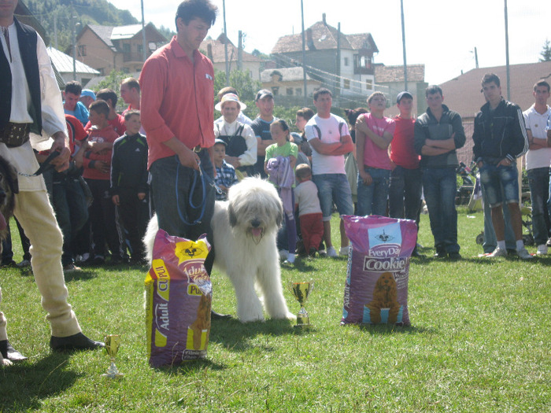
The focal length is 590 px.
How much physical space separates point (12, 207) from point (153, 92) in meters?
1.35

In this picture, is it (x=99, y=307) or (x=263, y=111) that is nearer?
(x=99, y=307)

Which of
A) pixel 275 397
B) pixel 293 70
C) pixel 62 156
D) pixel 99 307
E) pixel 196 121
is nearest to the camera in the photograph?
pixel 275 397

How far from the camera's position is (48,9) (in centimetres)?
7562

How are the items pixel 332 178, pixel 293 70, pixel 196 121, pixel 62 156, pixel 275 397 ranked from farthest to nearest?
pixel 293 70 → pixel 332 178 → pixel 196 121 → pixel 62 156 → pixel 275 397

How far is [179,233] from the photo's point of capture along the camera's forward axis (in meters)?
4.51

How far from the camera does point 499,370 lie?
3305 mm

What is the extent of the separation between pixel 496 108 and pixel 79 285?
5928 millimetres

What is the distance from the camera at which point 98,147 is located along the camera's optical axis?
824 cm

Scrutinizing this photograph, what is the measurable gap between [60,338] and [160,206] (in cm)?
122

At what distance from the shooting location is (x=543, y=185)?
8.59m

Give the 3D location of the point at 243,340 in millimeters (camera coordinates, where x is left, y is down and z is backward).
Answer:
(224, 942, -4125)

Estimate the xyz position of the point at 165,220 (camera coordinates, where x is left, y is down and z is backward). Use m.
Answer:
(0.83, 0.11, -4.45)

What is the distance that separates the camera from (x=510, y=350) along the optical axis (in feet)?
12.1

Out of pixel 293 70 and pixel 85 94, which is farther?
pixel 293 70

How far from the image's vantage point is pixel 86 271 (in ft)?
24.7

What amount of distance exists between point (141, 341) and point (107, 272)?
3.55 metres

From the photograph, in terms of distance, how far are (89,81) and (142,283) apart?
38.4 meters

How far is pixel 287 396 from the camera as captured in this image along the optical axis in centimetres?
291

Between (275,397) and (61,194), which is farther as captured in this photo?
(61,194)

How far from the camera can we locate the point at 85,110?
8.92m

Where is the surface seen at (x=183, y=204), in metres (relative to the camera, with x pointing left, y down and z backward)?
(0.70, -0.02, -4.50)

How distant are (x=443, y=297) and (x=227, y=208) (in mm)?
2300
